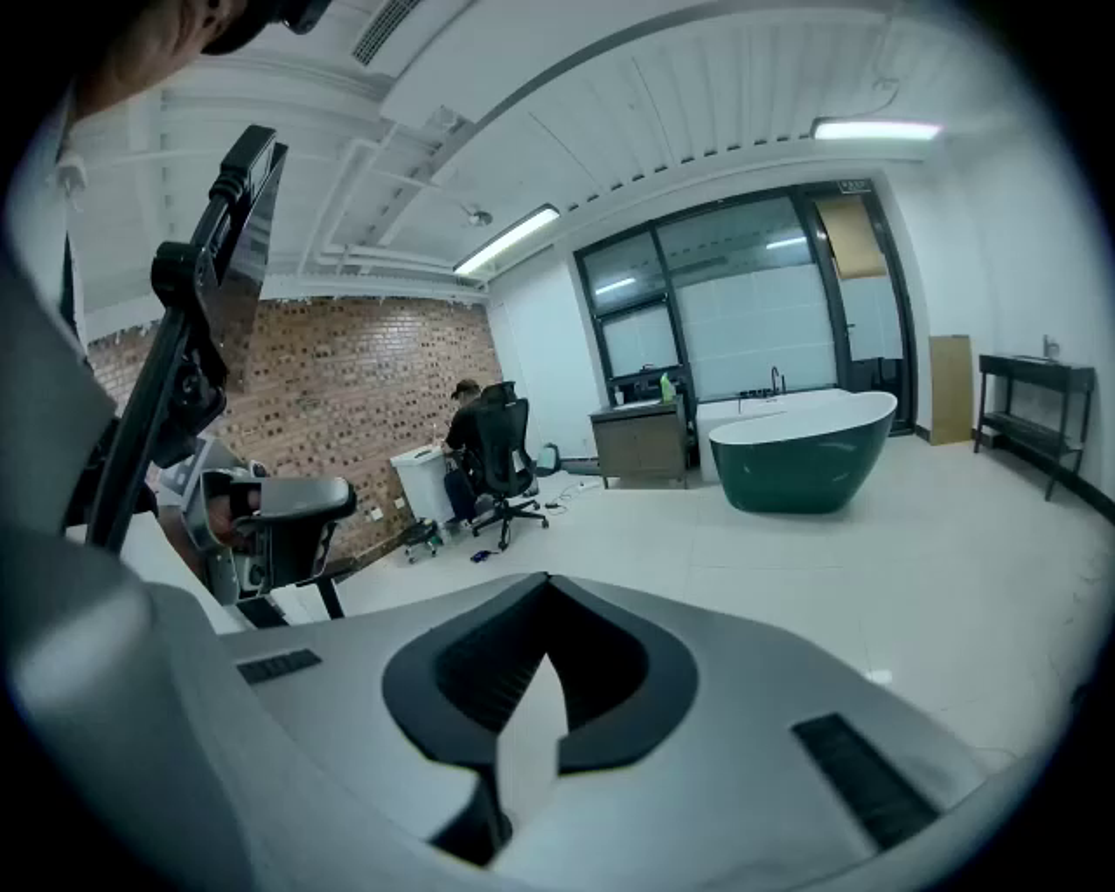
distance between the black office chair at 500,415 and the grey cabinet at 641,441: 1.197 metres
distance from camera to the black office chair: 1.771 metres
